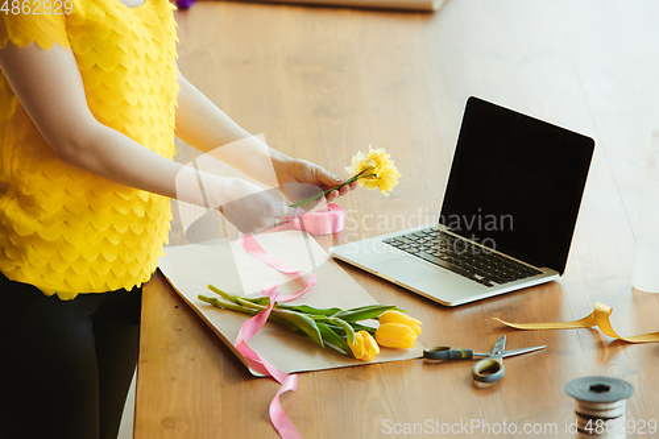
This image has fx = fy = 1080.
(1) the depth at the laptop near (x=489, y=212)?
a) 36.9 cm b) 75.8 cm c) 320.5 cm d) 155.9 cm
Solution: d
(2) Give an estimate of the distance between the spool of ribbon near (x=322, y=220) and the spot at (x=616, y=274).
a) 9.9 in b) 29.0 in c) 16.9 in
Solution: c
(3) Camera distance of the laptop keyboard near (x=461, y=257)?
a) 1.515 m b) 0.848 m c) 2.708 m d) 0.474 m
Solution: a
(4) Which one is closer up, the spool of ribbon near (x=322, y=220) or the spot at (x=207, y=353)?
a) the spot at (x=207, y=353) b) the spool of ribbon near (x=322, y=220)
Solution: a
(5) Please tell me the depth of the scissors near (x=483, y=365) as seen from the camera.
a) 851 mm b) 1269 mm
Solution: b
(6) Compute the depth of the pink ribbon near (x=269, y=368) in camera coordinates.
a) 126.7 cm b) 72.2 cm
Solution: a
